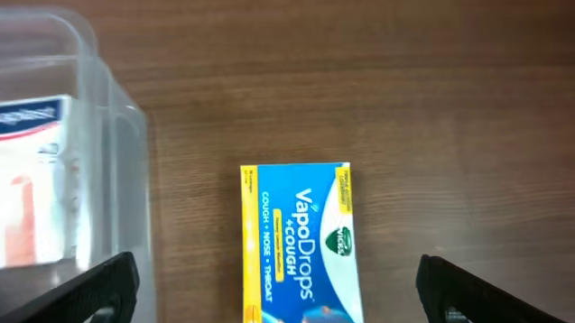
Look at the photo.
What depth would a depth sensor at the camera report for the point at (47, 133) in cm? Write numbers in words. eighteen centimetres
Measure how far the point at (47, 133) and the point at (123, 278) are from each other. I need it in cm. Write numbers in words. fifteen centimetres
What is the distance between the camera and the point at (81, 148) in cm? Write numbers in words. nineteen centimetres
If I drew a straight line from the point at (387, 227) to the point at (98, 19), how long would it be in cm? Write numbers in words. thirty-one centimetres
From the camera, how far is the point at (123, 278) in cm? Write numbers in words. nine centimetres
